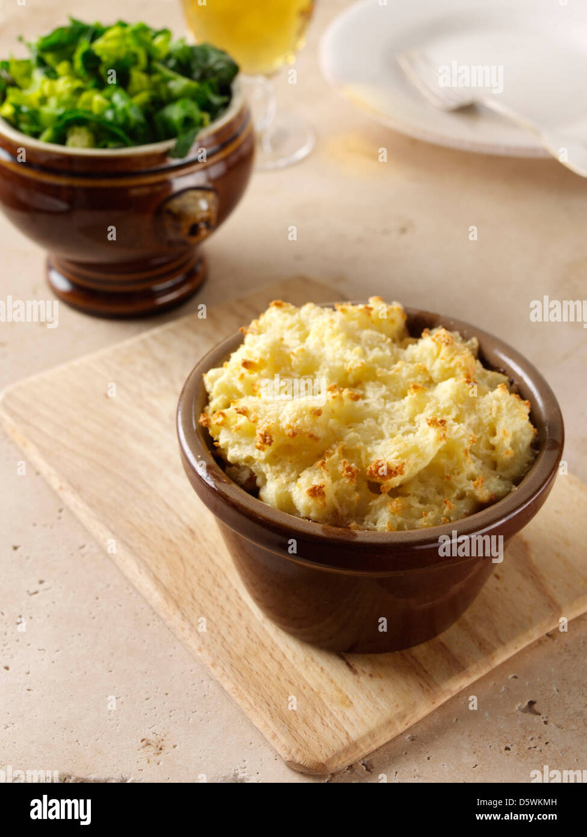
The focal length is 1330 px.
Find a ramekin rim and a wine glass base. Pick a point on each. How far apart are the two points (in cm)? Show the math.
Ramekin rim: pixel (374, 538), depth ~ 42.1 cm
Wine glass base: pixel (284, 142), depth ~ 77.3 cm
Difference in the image plane ~ 20.1 cm
Depth difference = 77.3 - 42.1 = 35.2 cm
Distance = sqrt(difference in the image plane**2 + depth difference**2) = sqrt(20.1**2 + 35.2**2) = 40.5 cm
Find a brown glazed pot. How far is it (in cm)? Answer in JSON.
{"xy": [355, 559], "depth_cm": 42.2}
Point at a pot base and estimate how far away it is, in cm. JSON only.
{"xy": [126, 285], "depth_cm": 62.1}
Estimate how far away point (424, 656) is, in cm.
46.7
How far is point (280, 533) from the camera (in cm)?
42.7
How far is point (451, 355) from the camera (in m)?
0.468
